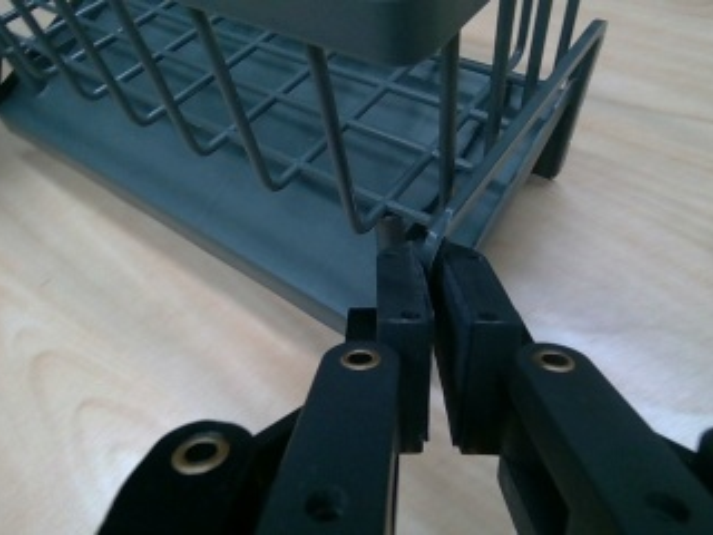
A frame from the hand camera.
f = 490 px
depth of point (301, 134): 16.4 centimeters
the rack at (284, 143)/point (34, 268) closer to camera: the rack at (284, 143)
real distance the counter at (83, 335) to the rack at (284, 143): 9.8 centimeters
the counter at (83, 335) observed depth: 17.7 centimeters
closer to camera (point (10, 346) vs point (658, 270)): point (658, 270)
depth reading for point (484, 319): 7.1 centimeters
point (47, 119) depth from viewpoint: 20.0 centimeters
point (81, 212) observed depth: 20.9 centimeters
